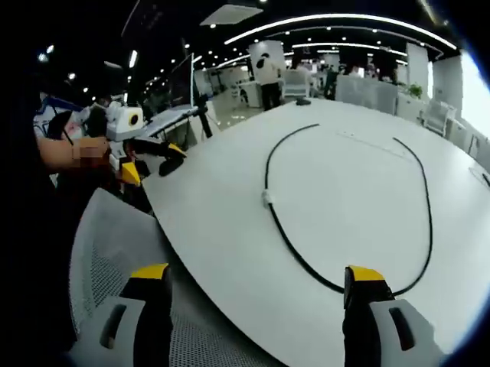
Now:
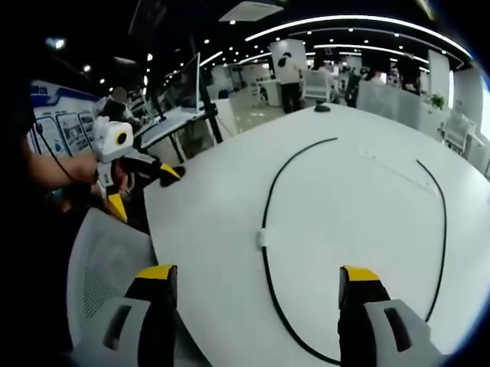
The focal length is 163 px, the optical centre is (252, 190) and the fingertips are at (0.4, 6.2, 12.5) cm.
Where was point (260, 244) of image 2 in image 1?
[266, 202]
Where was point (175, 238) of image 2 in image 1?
[182, 214]
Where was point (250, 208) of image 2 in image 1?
[251, 180]
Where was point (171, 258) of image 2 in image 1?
[180, 233]
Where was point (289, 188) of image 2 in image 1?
[283, 165]
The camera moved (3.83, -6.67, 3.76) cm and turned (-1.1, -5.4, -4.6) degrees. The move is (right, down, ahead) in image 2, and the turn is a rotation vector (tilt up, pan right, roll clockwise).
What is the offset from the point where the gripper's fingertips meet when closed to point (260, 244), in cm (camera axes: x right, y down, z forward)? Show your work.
In image 1: (266, 202)
Lens distortion: too large to triangulate
Depth by eye ≈ 26.3 cm
Right of the camera ≈ 1.3 cm
Down from the camera ≈ 9.1 cm
Offset = (right, down, depth) - fingertips = (1.3, 9.1, 26.3) - (0.4, 6.2, 12.5) = (0.9, 2.9, 13.8) cm
Between the fingers? no
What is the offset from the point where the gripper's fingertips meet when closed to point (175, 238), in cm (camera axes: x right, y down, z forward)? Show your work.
In image 1: (182, 214)
Lens distortion: too large to triangulate
Depth by eye ≈ 30.7 cm
Right of the camera ≈ -16.3 cm
Down from the camera ≈ 10.3 cm
Offset = (right, down, depth) - fingertips = (-16.3, 10.3, 30.7) - (0.4, 6.2, 12.5) = (-16.7, 4.1, 18.2) cm
Between the fingers? no
